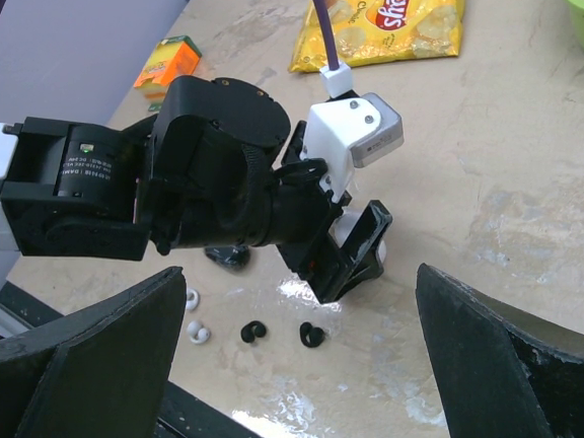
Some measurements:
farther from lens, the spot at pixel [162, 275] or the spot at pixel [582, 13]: spot at pixel [582, 13]
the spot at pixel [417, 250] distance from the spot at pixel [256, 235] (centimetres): 18.0
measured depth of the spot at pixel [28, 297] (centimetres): 64.5
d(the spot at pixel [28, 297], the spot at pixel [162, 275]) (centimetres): 65.0
